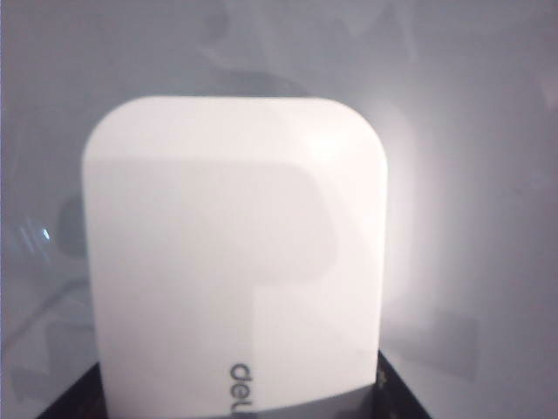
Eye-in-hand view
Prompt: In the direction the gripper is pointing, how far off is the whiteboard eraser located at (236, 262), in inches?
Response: Around 0.2 in to go.

